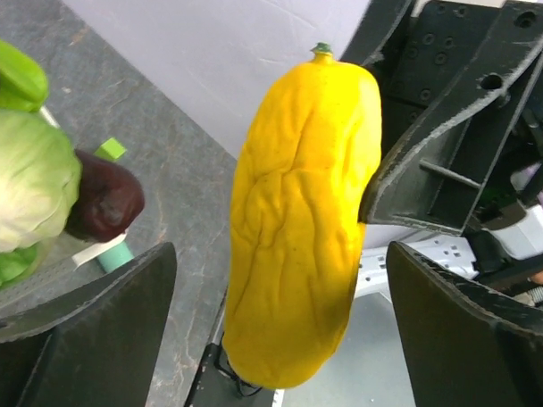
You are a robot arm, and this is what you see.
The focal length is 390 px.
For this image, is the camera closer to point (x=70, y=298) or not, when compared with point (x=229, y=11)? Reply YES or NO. YES.
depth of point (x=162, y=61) I'd estimate 26.4 in.
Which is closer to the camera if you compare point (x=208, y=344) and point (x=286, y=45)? Point (x=208, y=344) is nearer the lens.
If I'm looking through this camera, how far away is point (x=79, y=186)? 12.1 in or so.
